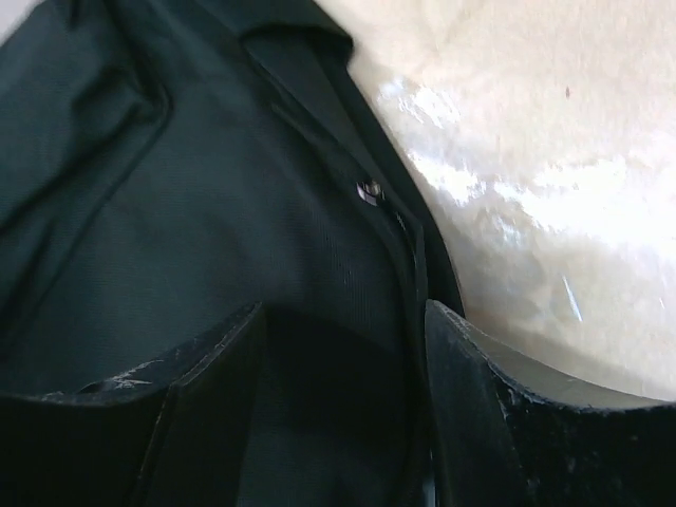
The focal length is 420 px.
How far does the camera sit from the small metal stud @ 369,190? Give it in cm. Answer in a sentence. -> Looking through the camera, the small metal stud @ 369,190 is about 16.5 centimetres away.
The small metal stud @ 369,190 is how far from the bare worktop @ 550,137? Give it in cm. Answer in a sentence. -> In the real scene, the bare worktop @ 550,137 and the small metal stud @ 369,190 are separated by 8.3 centimetres, point to point.
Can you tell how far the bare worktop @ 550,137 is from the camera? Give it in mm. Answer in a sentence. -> From the viewpoint of this photo, the bare worktop @ 550,137 is 176 millimetres away.
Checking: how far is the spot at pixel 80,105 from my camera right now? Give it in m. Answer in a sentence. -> The distance from the camera to the spot at pixel 80,105 is 0.166 metres.
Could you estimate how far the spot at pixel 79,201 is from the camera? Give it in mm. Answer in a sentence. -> The spot at pixel 79,201 has a depth from the camera of 176 millimetres.
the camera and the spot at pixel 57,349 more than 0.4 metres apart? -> no
